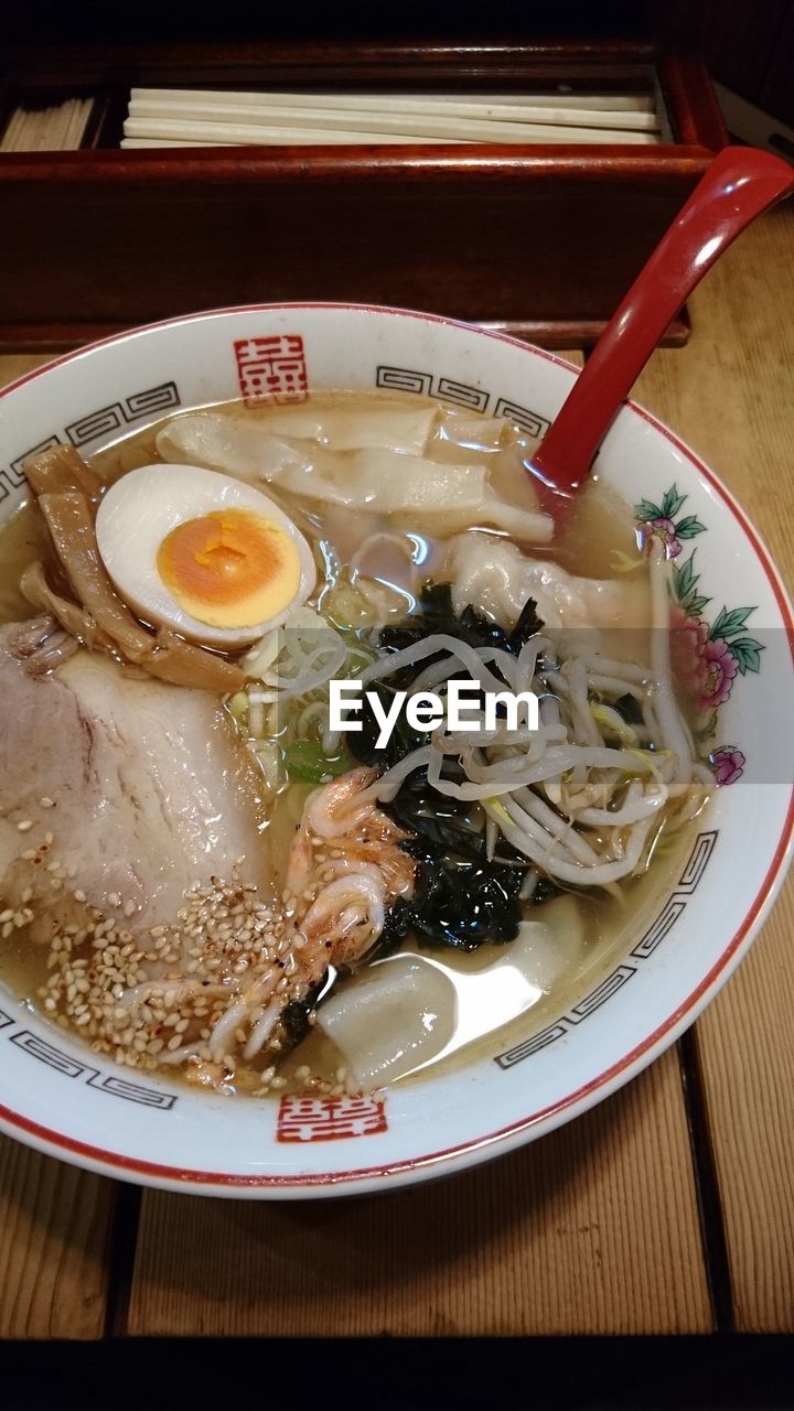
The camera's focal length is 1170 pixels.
What's the biggest dimension of the wonton wrapper at pixel (352, 477)?
1: 3 inches 2: 12 inches 3: 4 inches 4: 7 inches
-> 3: 4 inches
Can you tell how far the soft-boiled egg half at pixel (204, 553) is from the camera?
1: 5 inches 2: 12 inches 3: 8 inches
-> 2: 12 inches
is the soft-boiled egg half at pixel (204, 553) over 0.86 inches wide
1: No 2: Yes
-> 2: Yes
